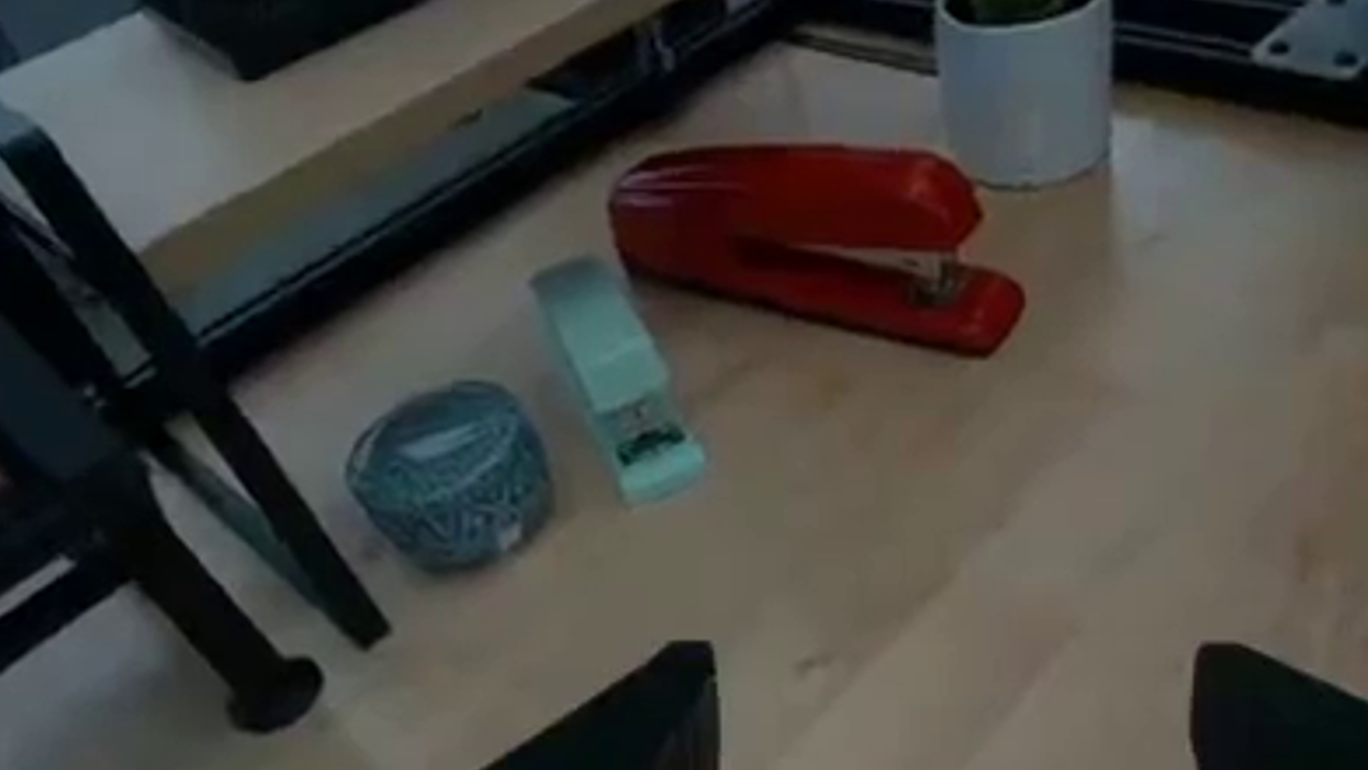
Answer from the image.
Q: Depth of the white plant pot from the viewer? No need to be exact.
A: about 46 cm
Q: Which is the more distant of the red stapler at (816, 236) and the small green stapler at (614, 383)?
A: the red stapler
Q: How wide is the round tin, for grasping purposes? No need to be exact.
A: about 6 cm
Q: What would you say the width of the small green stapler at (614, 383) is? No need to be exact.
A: about 3 cm
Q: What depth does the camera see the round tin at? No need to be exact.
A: about 36 cm
